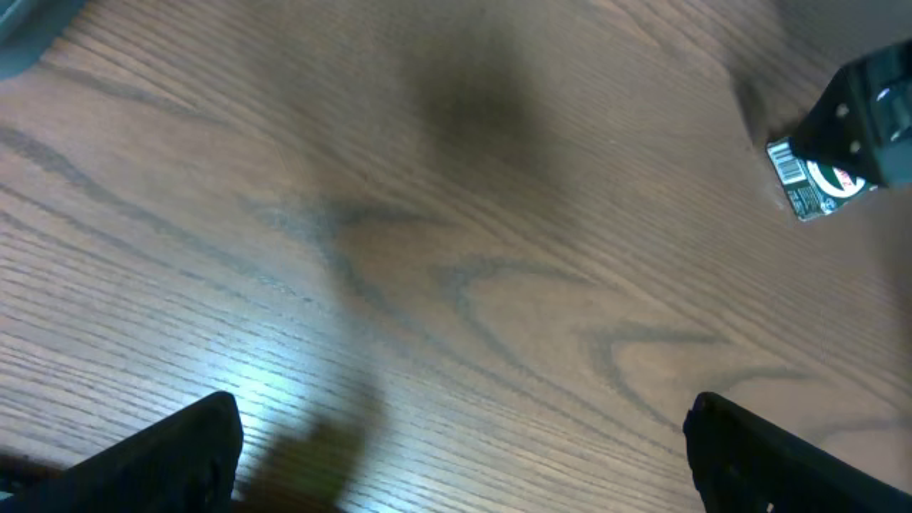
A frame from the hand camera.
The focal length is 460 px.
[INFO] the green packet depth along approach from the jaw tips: 25.3 centimeters
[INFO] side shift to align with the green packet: right: 26.5 centimeters
